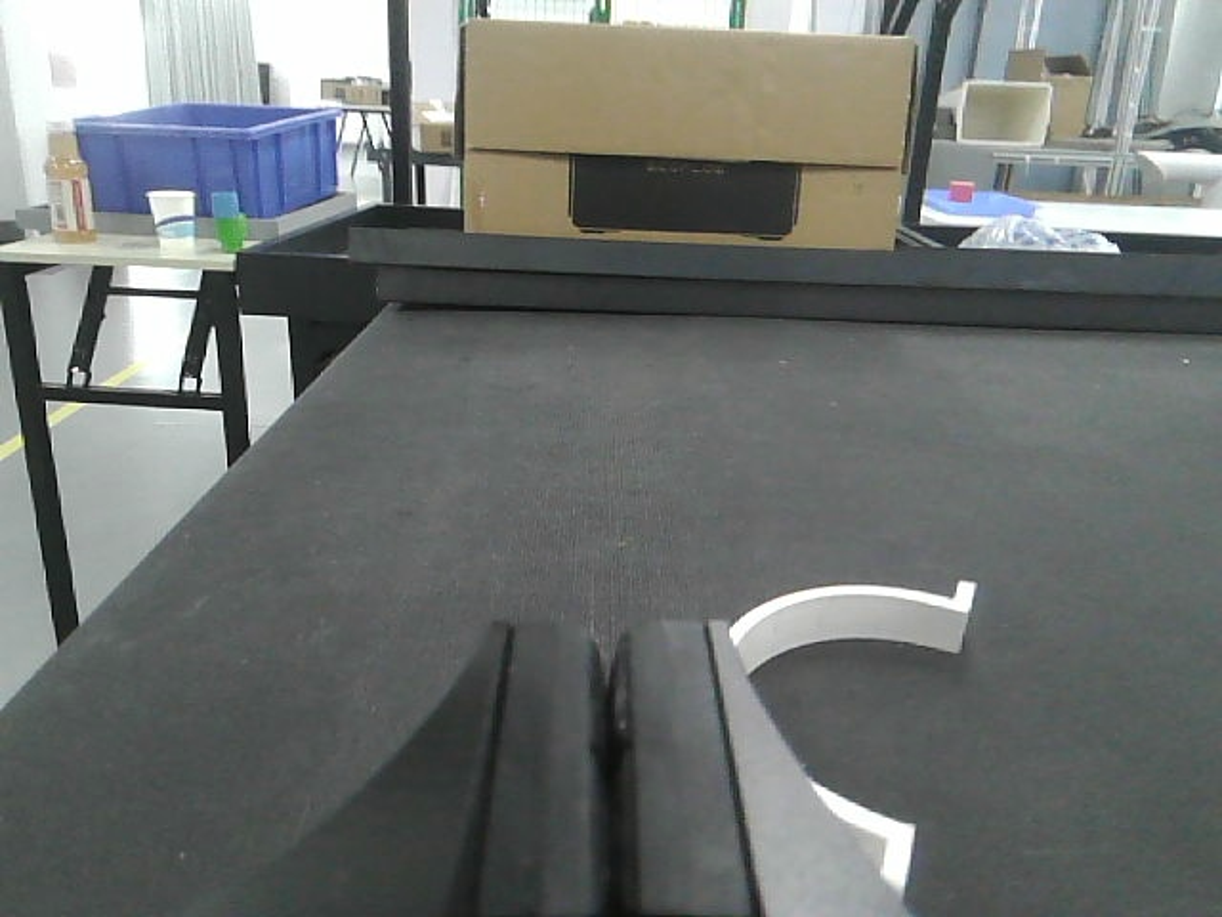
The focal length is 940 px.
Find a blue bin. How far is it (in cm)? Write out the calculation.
Location: (270, 153)
Endpoints: (83, 155), (335, 164)
Size in the image = √((335 − 83)² + (164 − 155)²) = 252 px
True size ≈ 44.1 cm
Distance from the camera = focal length × true size / size in the image = 940 × 44.1 / 252 = 164.5 cm
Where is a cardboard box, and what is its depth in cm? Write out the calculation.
Location: (673, 134)
Endpoints: (463, 125), (904, 144)
Size in the image = √((904 − 463)² + (144 − 125)²) = 441 px
True size ≈ 46.7 cm
Distance from the camera = focal length × true size / size in the image = 940 × 46.7 / 441 = 99.5 cm
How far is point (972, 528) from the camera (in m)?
0.554
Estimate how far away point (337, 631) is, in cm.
43.1
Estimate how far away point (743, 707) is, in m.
0.094
